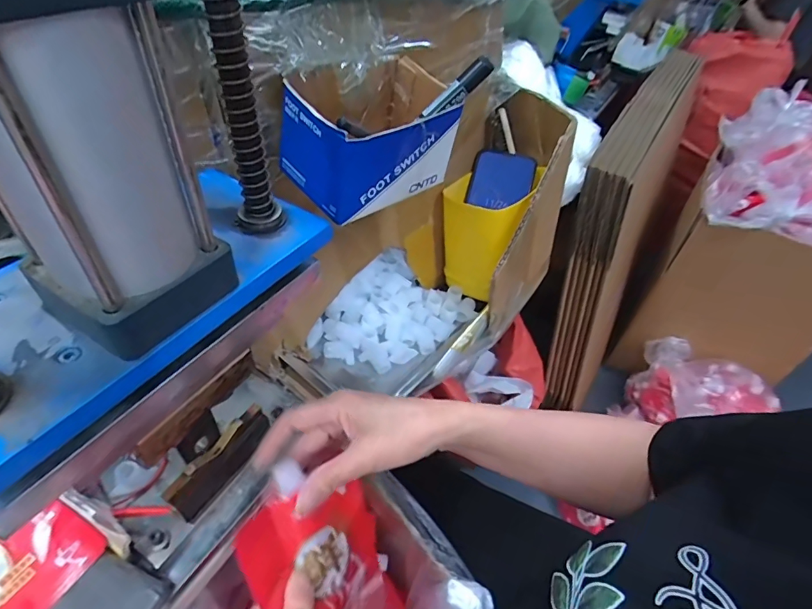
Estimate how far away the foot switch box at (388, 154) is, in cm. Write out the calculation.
Endpoints: (279, 140), (454, 140)
Actual size ≈ 13.8 cm
Size in the image = 454 − 279 = 175 px
Focal length ≈ 450 px
Distance = focal length × actual size / size in the image = 450 × 13.8 / 175 = 35.5 cm
